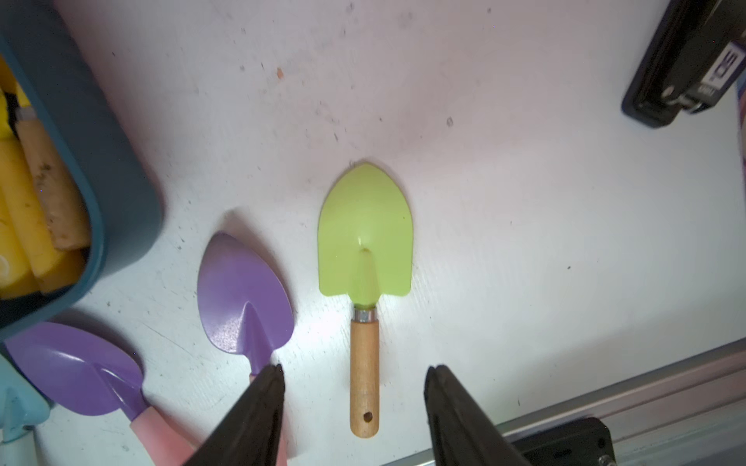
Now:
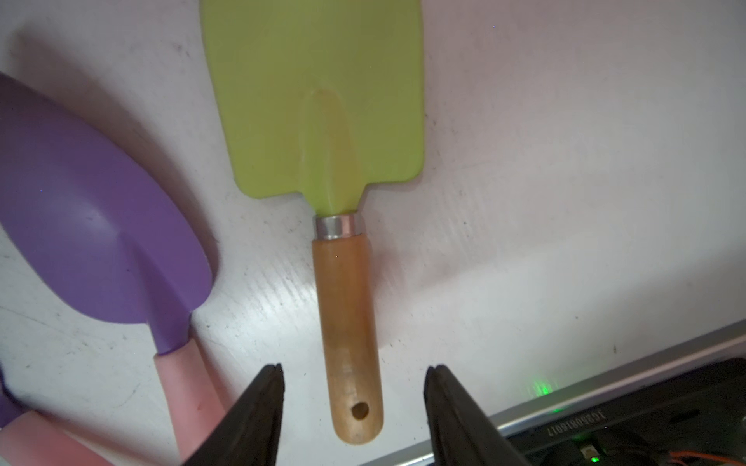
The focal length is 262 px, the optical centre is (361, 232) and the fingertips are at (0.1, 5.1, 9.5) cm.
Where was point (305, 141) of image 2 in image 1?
[355, 273]
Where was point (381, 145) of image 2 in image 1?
[390, 277]
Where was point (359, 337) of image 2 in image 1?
[372, 374]
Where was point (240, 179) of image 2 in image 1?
[321, 286]
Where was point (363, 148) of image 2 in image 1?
[382, 278]
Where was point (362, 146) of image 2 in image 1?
[381, 277]
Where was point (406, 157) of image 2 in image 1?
[402, 283]
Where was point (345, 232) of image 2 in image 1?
[369, 319]
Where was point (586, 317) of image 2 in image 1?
[500, 379]
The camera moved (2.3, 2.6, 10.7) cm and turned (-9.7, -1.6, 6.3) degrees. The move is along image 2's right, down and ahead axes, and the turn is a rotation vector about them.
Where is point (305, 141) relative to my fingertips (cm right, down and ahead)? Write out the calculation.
In image 1: (355, 273)
Lens distortion: small, but non-square pixels can throw off triangulation
Depth by eye ≈ 9.5 cm
Right of the camera ≈ -2.0 cm
Down from the camera ≈ -3.1 cm
From the fingertips = (right, down, depth) − fingertips = (-2.0, -3.1, 9.5) − (0.1, 5.1, 9.5) = (-2.1, -8.2, 0.0) cm
Between the fingers? no
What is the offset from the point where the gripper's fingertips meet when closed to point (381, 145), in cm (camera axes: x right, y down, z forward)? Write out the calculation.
In image 1: (390, 277)
Lens distortion: small, but non-square pixels can throw off triangulation
Depth by eye ≈ 9.7 cm
Right of the camera ≈ 0.7 cm
Down from the camera ≈ -3.0 cm
From the fingertips = (right, down, depth) − fingertips = (0.7, -3.0, 9.7) − (0.1, 5.1, 9.5) = (0.6, -8.1, 0.2) cm
Between the fingers? no
